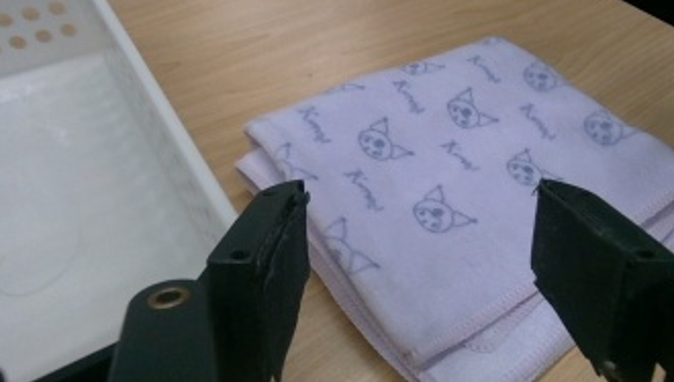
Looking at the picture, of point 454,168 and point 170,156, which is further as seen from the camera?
point 454,168

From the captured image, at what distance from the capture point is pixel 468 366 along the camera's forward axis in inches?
6.74

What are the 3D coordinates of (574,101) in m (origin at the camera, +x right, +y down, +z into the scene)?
(0.142, -0.054, 0.253)

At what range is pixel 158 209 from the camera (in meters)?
0.244

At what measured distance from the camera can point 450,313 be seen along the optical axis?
17.9 cm

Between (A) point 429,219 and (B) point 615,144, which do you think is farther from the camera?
(B) point 615,144

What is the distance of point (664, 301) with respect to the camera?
6.5 centimetres

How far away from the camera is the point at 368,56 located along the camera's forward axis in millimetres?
336

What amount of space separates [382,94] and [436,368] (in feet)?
0.502

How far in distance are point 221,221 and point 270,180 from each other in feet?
0.311

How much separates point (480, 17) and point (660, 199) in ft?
0.751

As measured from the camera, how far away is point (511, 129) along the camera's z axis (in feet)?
0.811

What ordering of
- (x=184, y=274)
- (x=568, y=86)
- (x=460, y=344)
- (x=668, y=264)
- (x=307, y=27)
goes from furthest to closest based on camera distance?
(x=307, y=27), (x=568, y=86), (x=184, y=274), (x=460, y=344), (x=668, y=264)

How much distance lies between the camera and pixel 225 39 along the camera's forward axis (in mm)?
348

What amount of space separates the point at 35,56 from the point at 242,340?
0.326 m

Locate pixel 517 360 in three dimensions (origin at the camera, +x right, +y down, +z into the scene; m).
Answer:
(0.073, 0.069, 0.174)

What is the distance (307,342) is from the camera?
19.8 centimetres

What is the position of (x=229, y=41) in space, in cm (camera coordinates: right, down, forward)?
(-8.1, -11.4, 34.7)

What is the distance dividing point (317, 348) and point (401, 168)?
97mm

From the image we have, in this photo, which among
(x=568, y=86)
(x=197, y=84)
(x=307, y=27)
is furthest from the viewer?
(x=307, y=27)

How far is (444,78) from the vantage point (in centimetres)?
26.8

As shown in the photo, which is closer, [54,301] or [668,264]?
[668,264]

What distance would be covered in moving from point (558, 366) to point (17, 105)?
34.6 cm
